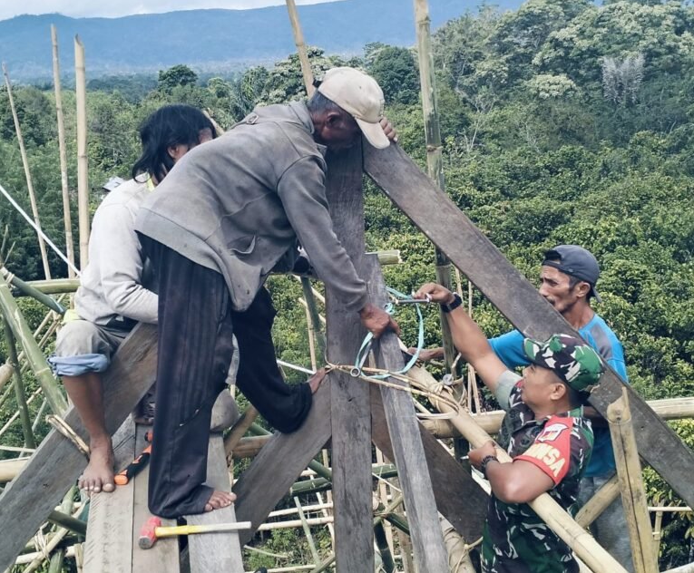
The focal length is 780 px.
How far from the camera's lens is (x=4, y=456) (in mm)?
9522

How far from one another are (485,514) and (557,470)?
735mm

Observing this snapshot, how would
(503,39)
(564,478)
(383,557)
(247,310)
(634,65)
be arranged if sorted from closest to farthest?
(564,478) < (247,310) < (383,557) < (634,65) < (503,39)

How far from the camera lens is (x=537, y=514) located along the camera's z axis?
1.94m

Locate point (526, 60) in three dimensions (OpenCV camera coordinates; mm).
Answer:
(6494, -8184, 28358)

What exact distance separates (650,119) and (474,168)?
609 cm

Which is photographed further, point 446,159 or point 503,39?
point 503,39

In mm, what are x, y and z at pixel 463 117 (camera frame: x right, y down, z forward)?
(3601, -5248, 24327)

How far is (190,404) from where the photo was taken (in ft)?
6.97

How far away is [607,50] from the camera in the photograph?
84.2 feet

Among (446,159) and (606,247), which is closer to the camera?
(606,247)

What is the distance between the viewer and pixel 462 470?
8.58ft

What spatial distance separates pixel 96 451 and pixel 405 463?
2.91ft

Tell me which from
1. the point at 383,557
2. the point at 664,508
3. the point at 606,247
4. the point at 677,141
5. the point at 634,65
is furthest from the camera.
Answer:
the point at 634,65

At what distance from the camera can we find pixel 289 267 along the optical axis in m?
2.46

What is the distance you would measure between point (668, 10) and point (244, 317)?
28.9m

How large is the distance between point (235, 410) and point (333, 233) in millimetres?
829

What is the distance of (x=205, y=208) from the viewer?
2.07 m

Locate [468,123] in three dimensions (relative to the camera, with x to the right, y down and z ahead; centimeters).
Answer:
(378, -507, 2442)

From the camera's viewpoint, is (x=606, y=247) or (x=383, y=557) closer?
(x=383, y=557)

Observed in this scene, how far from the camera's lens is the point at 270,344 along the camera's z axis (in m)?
2.51

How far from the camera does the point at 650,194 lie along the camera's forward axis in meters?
17.3

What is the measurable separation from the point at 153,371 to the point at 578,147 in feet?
65.2
